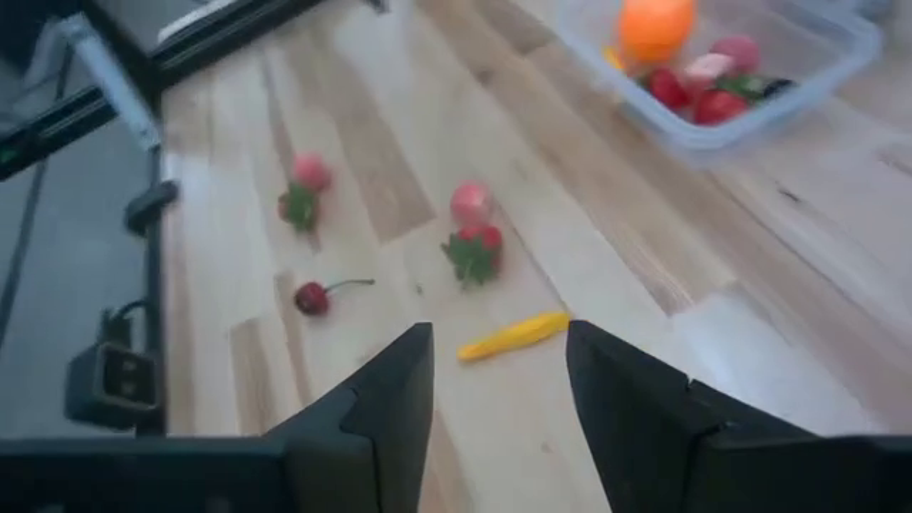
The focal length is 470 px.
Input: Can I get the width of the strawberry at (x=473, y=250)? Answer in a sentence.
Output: Side to side, the width of the strawberry at (x=473, y=250) is about 3.4 centimetres.
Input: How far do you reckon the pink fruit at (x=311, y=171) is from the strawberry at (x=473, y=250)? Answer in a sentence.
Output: A string stretched from the pink fruit at (x=311, y=171) to the strawberry at (x=473, y=250) would measure 17.4 centimetres.
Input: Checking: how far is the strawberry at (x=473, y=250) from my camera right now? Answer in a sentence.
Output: The depth at the strawberry at (x=473, y=250) is 28.2 centimetres.
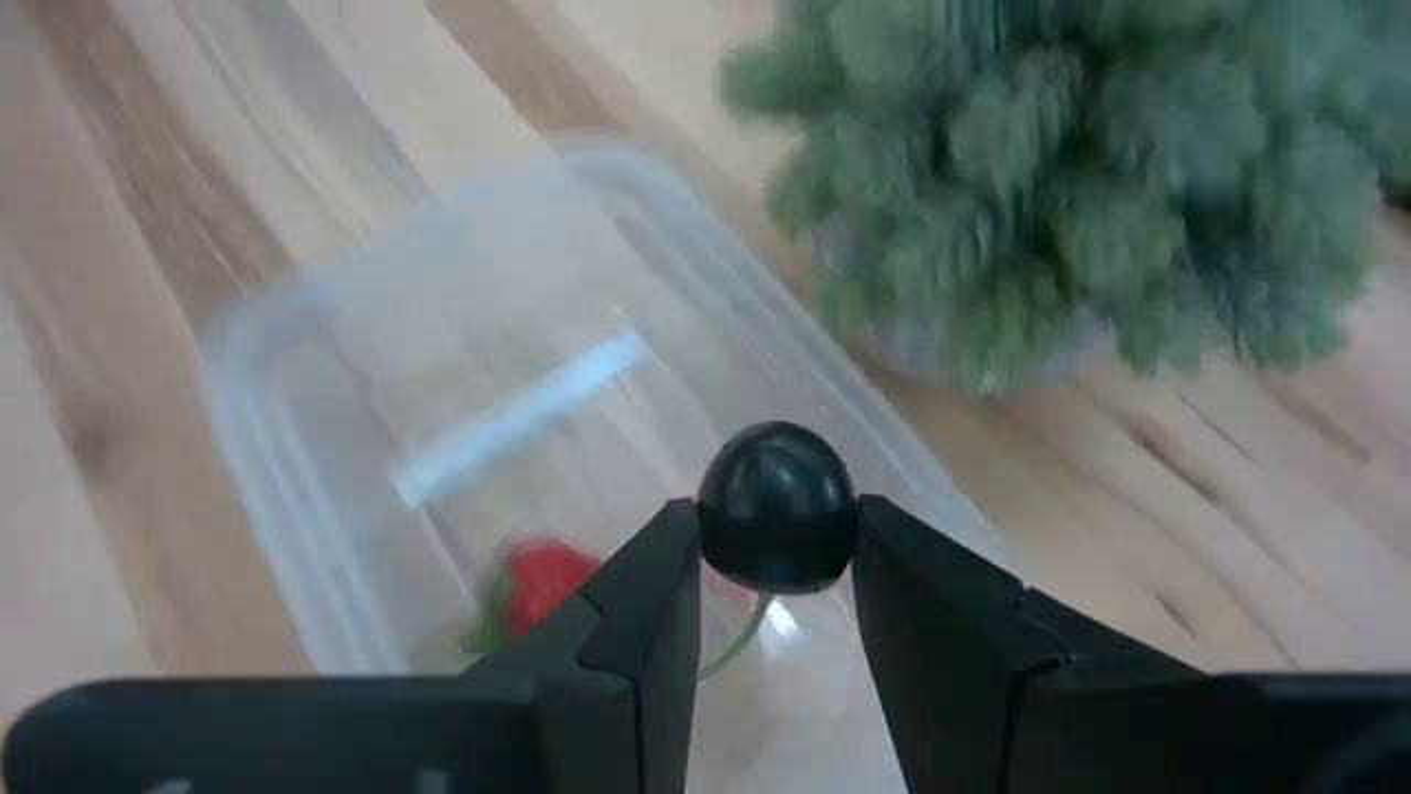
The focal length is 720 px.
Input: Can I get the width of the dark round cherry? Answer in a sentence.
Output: Side to side, the width of the dark round cherry is about 2.3 centimetres.
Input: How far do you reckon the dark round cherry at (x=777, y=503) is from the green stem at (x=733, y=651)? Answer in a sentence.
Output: A string stretched from the dark round cherry at (x=777, y=503) to the green stem at (x=733, y=651) would measure 9.5 centimetres.
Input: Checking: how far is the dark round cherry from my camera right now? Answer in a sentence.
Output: The depth at the dark round cherry is 10.0 centimetres.
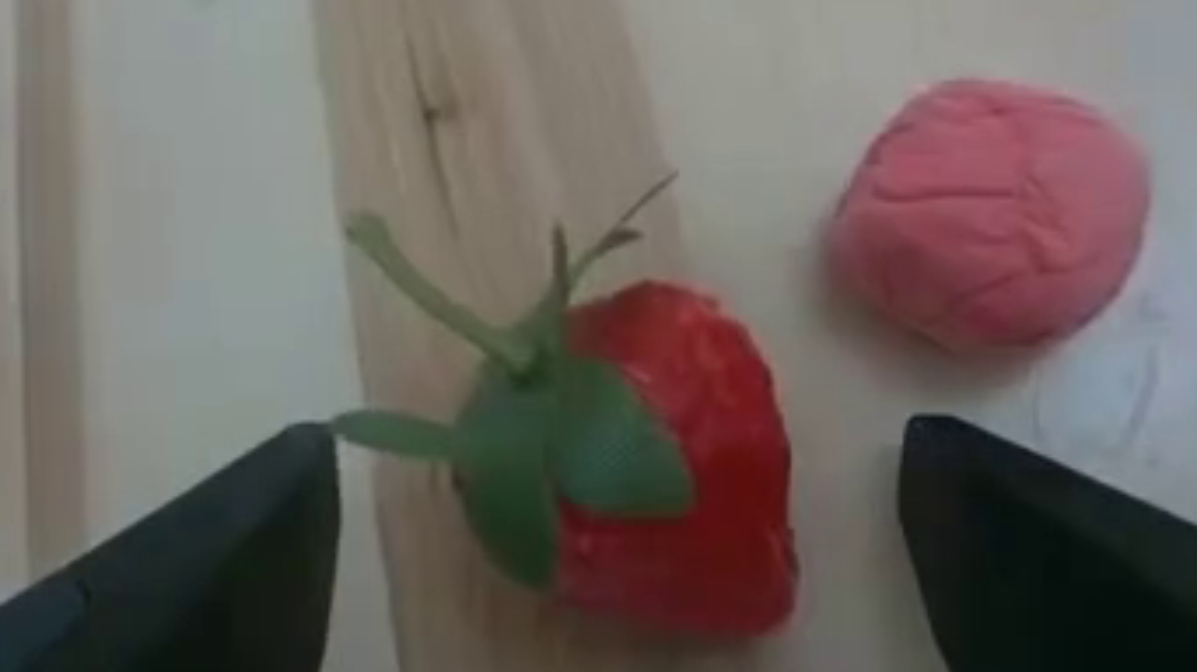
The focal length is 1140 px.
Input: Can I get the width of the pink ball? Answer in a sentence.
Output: Side to side, the width of the pink ball is about 2.5 centimetres.
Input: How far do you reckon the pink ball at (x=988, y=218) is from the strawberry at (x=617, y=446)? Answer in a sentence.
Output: A string stretched from the pink ball at (x=988, y=218) to the strawberry at (x=617, y=446) would measure 4.0 centimetres.
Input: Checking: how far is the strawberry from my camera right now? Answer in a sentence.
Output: The depth at the strawberry is 9.1 centimetres.
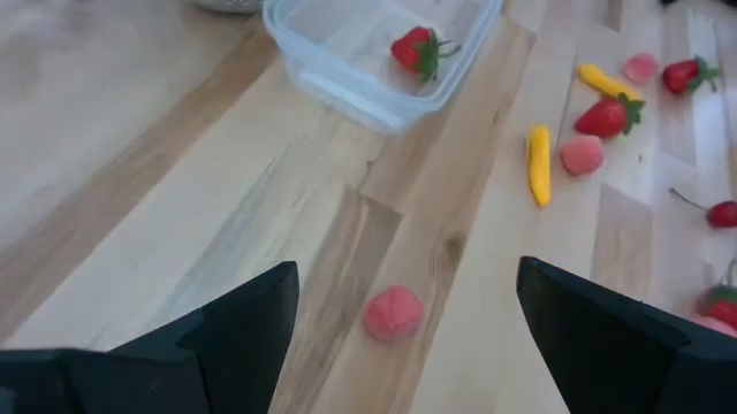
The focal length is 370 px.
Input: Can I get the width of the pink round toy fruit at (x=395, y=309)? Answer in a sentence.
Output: Side to side, the width of the pink round toy fruit at (x=395, y=309) is about 3.1 centimetres.
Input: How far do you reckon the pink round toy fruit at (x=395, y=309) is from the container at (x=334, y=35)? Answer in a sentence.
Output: A string stretched from the pink round toy fruit at (x=395, y=309) to the container at (x=334, y=35) would measure 22.2 centimetres.
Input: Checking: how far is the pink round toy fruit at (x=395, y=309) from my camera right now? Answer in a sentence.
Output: The depth at the pink round toy fruit at (x=395, y=309) is 18.3 centimetres.
